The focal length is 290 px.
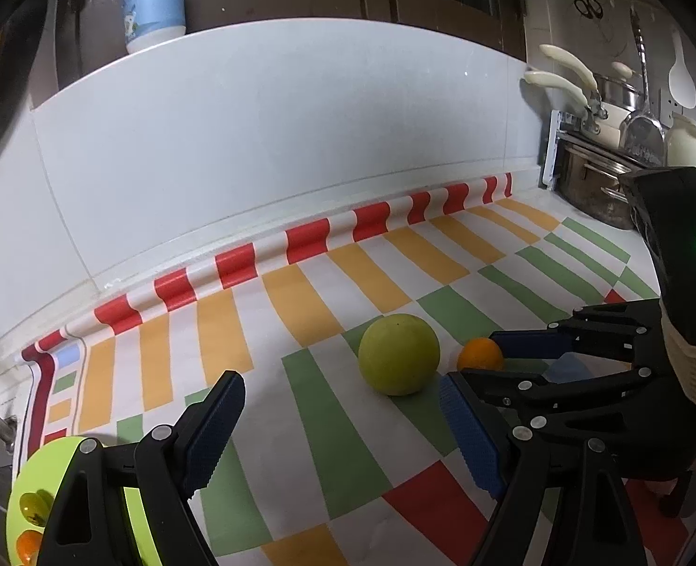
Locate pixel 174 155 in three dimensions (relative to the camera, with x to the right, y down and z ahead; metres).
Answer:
(-0.149, -0.113, 0.199)

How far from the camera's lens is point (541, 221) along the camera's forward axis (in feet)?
1.10

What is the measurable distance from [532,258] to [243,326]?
0.998ft

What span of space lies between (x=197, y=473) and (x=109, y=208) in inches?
9.64

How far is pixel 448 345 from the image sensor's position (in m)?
0.20

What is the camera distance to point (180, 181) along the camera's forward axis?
215mm

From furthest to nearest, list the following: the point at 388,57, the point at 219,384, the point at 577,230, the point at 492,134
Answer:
1. the point at 492,134
2. the point at 577,230
3. the point at 388,57
4. the point at 219,384

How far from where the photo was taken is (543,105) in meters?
0.38

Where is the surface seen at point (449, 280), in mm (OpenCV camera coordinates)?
(93, -3, 254)

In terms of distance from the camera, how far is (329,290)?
25.4cm

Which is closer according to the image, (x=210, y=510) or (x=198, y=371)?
(x=210, y=510)

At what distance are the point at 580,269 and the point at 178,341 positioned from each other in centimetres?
42.2

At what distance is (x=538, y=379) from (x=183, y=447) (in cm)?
14.5

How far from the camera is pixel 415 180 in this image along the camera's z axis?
336 millimetres

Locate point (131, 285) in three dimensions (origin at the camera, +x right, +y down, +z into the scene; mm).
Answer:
(-206, 0, 219)

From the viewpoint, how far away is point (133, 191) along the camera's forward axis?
7.64 inches

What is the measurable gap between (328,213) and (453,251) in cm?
13.7

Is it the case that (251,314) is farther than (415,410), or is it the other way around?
(251,314)

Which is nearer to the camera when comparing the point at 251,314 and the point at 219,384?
the point at 219,384

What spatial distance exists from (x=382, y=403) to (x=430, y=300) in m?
0.10

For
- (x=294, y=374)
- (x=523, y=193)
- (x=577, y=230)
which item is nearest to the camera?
(x=294, y=374)

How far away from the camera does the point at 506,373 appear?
4.93 inches

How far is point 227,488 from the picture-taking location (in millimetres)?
122
